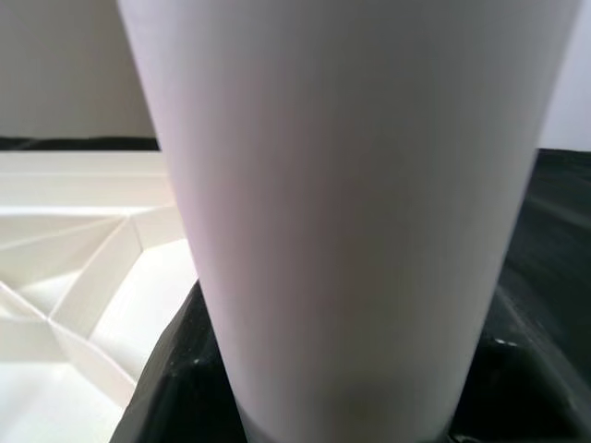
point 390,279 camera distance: 5 centimeters.
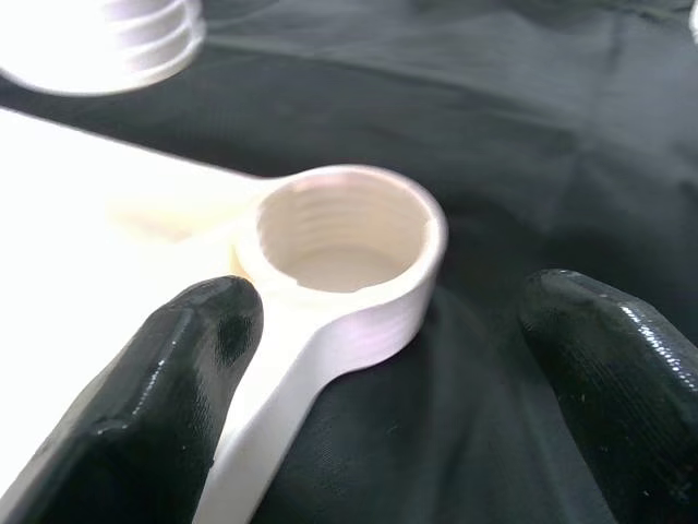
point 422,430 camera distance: 14 centimeters.
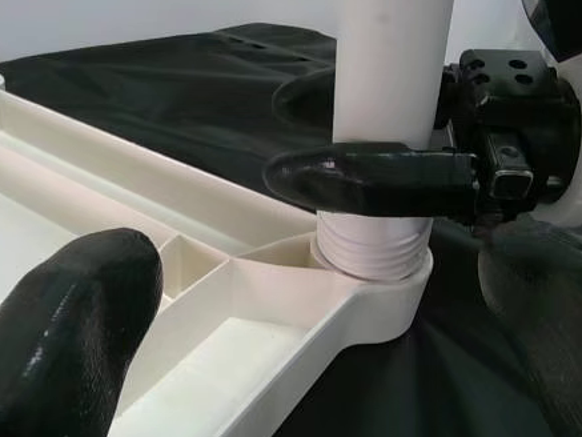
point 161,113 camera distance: 48 centimeters.
